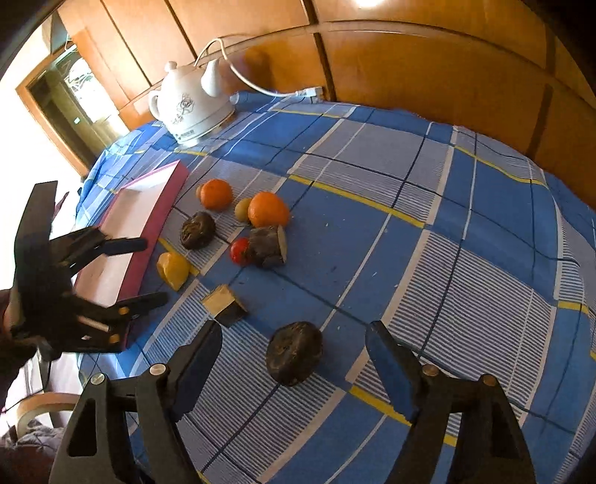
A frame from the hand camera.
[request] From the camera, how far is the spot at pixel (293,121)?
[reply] 33.4 centimetres
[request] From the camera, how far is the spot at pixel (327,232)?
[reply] 21.5 centimetres
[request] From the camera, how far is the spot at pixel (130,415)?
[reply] 16.2 centimetres
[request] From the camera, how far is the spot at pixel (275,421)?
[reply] 14.1 centimetres
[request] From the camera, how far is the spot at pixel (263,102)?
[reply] 42.4 centimetres
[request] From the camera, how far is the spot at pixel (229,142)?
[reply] 35.0 centimetres
